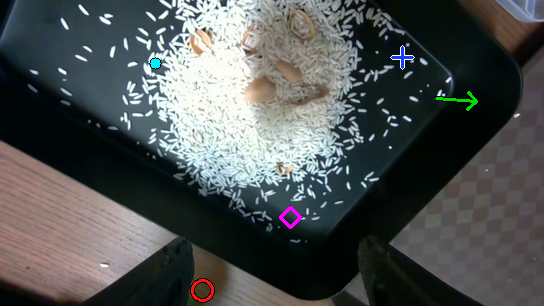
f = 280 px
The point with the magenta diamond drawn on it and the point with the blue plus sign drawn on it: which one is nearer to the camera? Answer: the point with the blue plus sign drawn on it
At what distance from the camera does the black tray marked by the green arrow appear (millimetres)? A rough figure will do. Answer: about 167 millimeters
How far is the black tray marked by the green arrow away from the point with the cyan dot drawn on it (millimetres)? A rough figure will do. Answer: about 197 millimeters
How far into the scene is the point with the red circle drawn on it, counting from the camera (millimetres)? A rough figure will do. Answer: about 234 millimeters
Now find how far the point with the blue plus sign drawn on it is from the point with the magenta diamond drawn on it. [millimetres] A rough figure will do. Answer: about 133 millimeters
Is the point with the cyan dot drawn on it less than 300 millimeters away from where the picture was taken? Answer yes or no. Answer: yes
